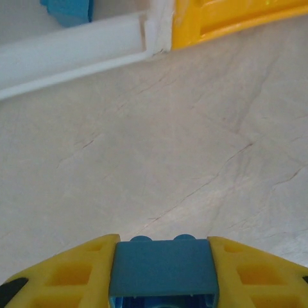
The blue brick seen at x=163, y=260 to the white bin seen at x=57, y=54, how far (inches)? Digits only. 4.2
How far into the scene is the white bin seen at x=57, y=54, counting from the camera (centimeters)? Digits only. 12.5
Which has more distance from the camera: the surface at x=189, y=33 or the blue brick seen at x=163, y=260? surface at x=189, y=33
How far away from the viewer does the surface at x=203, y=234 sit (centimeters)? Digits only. 21.3
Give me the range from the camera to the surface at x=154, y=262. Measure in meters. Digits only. 0.077
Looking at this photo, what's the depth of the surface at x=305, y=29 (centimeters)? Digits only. 18.5
